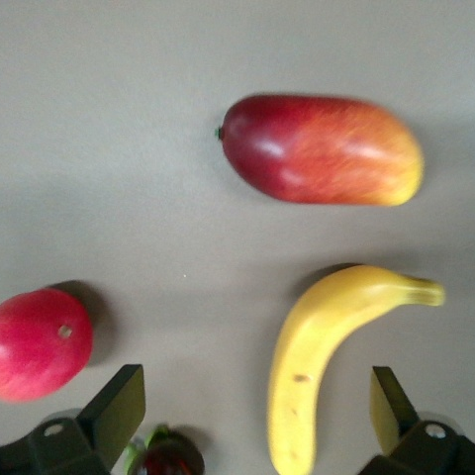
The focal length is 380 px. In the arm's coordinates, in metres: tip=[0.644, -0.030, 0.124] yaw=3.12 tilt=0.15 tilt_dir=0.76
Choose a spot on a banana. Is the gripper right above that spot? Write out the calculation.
Banana: pixel (344, 301)
Spot straight below the gripper: (284, 292)
Error right in the image: about 0.042 m
Error up in the image: about 0.005 m (as if seen from straight overhead; perspective puts the point's pixel below the landing spot)
Image right, in the arm's axes = (cos(yaw), sin(yaw)) = (cos(3.12), sin(3.12)) = (-1.000, 0.022)
Image up, in the arm's axes = (-sin(yaw), cos(yaw)) = (-0.022, -1.000)
Move = error right * image right + error up * image up = 0.042 * (-1.000, 0.022) + 0.005 * (-0.022, -1.000) = (-0.042, -0.004) m
New position = tip + move = (0.644, -0.030) + (-0.042, -0.004) = (0.602, -0.034) m
Distance to move = sqrt((-0.042)^2 + (-0.004)^2) = 0.042 m
Lined up (within 0.02 m)? 0.042 >= 0.02, so no
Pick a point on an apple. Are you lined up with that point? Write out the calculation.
Apple: pixel (26, 348)
Spot straight below the gripper: (284, 292)
Error right in the image: about -0.163 m
Error up in the image: about -0.020 m
Image right, in the arm's axes = (cos(yaw), sin(yaw)) = (cos(3.12), sin(3.12)) = (-1.000, 0.022)
Image up, in the arm's axes = (-sin(yaw), cos(yaw)) = (-0.022, -1.000)
Move = error right * image right + error up * image up = -0.163 * (-1.000, 0.022) + (-0.020) * (-0.022, -1.000) = (0.163, 0.016) m
New position = tip + move = (0.644, -0.030) + (0.163, 0.016) = (0.807, -0.014) m
Distance to move = sqrt(0.163^2 + 0.016^2) = 0.164 m
Lined up (within 0.02 m)? 0.164 >= 0.02, so no
